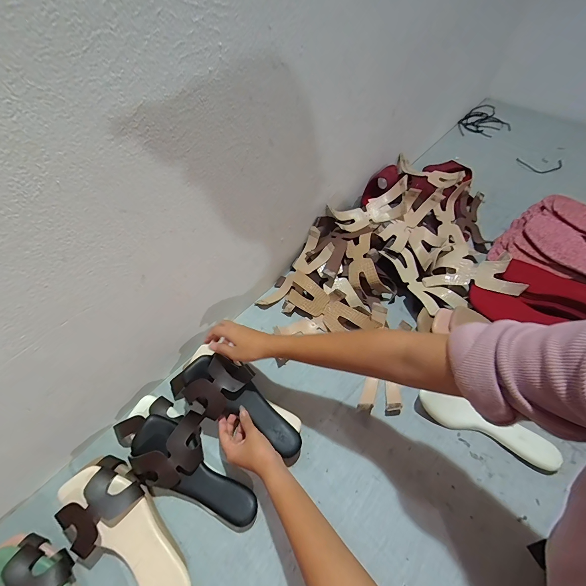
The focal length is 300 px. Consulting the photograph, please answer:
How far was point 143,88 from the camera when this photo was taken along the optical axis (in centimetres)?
29.9

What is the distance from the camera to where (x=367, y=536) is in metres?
0.446

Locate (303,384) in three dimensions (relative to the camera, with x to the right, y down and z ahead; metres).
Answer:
(0.022, 0.184, 0.598)

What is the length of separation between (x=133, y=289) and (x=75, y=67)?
259mm

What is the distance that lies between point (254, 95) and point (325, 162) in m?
0.247

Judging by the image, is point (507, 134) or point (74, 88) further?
point (507, 134)

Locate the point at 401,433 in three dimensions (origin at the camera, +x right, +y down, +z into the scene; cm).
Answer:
(19.1, 24.7, 52.1)

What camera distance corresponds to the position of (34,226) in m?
0.297

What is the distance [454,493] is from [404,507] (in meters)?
0.083

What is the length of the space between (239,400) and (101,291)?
0.277m

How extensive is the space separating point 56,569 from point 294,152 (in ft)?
2.396

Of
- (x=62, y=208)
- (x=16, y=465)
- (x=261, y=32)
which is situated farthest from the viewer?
(x=16, y=465)

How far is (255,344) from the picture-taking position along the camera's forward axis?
459 millimetres

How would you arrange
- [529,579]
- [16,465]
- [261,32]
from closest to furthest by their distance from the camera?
1. [261,32]
2. [529,579]
3. [16,465]

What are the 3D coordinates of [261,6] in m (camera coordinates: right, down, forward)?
(-0.036, -0.326, 0.339)

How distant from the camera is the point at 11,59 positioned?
0.227m

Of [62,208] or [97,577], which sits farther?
[97,577]

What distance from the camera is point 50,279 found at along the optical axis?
33.6cm

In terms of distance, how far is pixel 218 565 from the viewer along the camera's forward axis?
17.38 inches

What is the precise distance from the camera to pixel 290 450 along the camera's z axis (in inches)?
19.38

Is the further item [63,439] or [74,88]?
[63,439]

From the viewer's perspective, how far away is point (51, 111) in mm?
259

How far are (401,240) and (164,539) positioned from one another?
727mm
